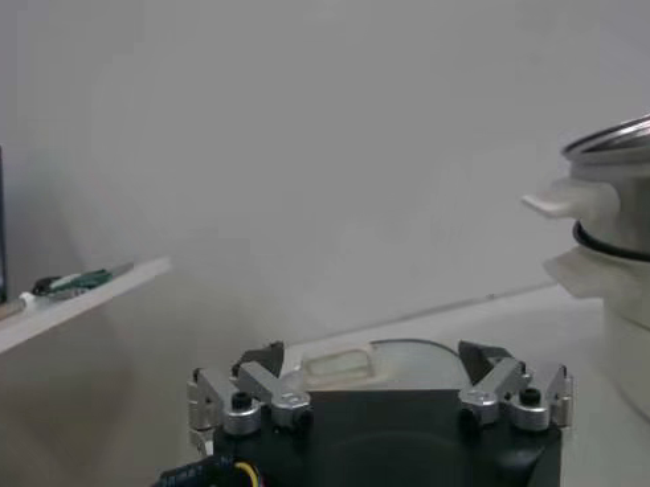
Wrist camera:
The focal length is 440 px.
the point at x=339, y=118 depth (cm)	65.2
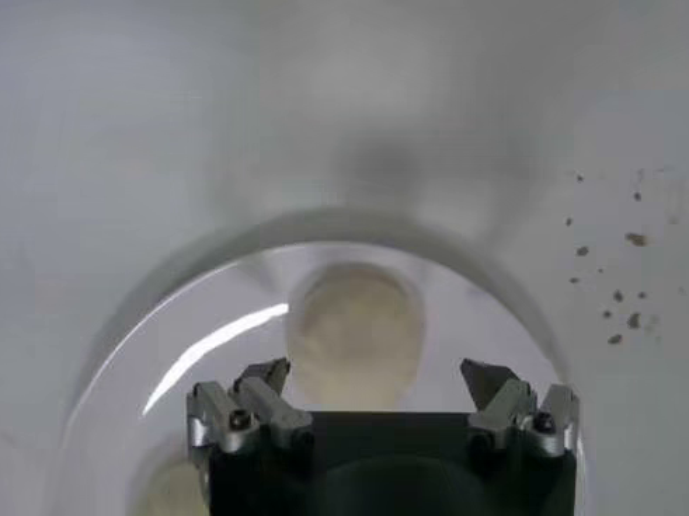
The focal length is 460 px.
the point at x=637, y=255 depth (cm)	29.2
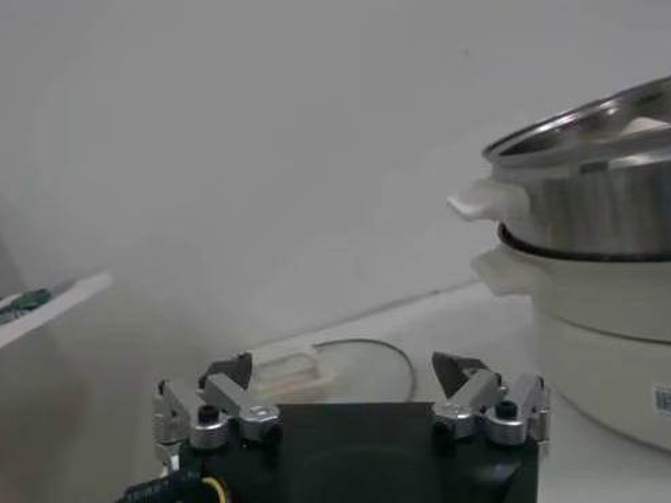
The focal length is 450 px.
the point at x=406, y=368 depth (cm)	53.0
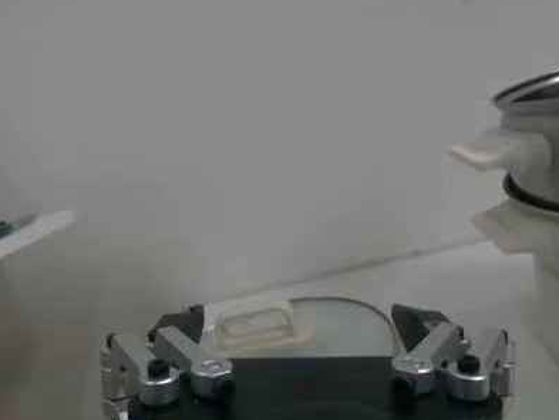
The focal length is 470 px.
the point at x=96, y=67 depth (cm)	68.2
